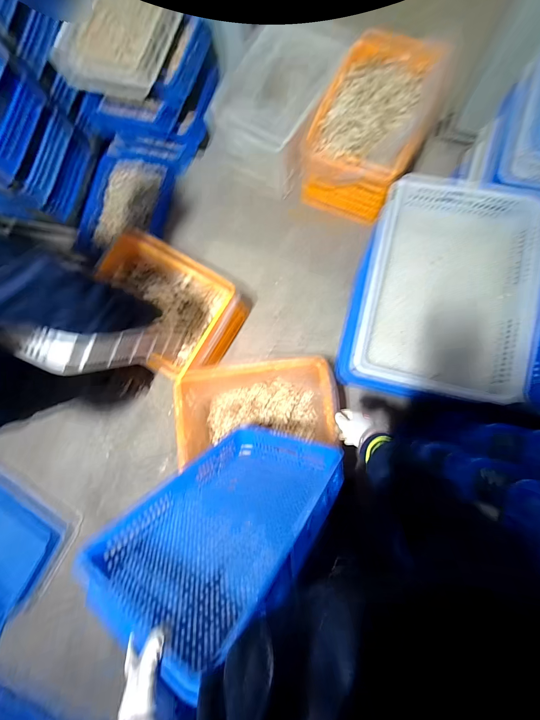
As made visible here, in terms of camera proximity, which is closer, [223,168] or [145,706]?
[145,706]

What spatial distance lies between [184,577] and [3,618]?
156.7 centimetres

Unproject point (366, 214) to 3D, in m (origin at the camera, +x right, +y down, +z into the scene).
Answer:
(0.453, -0.683, 1.284)

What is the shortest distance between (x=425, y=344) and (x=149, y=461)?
4.447 feet

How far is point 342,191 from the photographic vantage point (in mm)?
1312

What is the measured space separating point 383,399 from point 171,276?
114.5 cm

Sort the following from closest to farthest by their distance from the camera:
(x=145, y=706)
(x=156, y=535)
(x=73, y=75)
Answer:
(x=145, y=706) → (x=156, y=535) → (x=73, y=75)

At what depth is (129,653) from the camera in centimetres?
45.1

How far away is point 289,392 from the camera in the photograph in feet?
4.16

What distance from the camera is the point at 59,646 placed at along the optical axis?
1308 millimetres

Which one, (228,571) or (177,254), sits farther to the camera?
(177,254)

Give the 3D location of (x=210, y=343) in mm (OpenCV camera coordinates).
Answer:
(-249, -68, 1140)

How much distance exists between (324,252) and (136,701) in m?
1.54

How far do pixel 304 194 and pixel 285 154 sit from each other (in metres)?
0.30

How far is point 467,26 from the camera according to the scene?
41.20 inches

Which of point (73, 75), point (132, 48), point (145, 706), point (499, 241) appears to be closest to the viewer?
point (145, 706)

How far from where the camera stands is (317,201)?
1.42 metres

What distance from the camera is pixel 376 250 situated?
0.88 meters

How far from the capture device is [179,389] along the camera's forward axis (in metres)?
1.09

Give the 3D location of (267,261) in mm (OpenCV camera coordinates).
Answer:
(-13, -544, 1510)

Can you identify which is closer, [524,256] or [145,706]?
[145,706]

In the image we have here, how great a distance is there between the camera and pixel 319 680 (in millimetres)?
202

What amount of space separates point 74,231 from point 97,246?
12.5 cm
